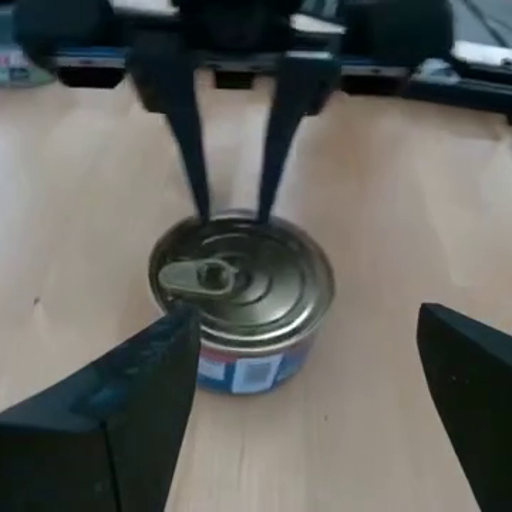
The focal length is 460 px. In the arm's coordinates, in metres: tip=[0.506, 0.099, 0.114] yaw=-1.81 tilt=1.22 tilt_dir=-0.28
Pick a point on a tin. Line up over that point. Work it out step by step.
Tin: at (242, 302)
Going straight down, the gripper lands at: (255, 508)
Error right in the image: about -0.012 m
Error up in the image: about 0.062 m
Image right, in the arm's axes = (cos(yaw), sin(yaw)) = (cos(-1.81), sin(-1.81)) = (-0.237, -0.972)
Image up, in the arm's axes = (-sin(yaw), cos(yaw)) = (0.972, -0.237)
Move = error right * image right + error up * image up = -0.012 * (-0.237, -0.972) + 0.062 * (0.972, -0.237) = (0.063, -0.003) m
Goal = tip + move = (0.506, 0.099) + (0.063, -0.003) = (0.569, 0.096) m
Length of the move = sqrt(0.063^2 + (-0.003)^2) = 0.063 m
Already lined up (within 0.02 m)? 0.063 >= 0.02, so no
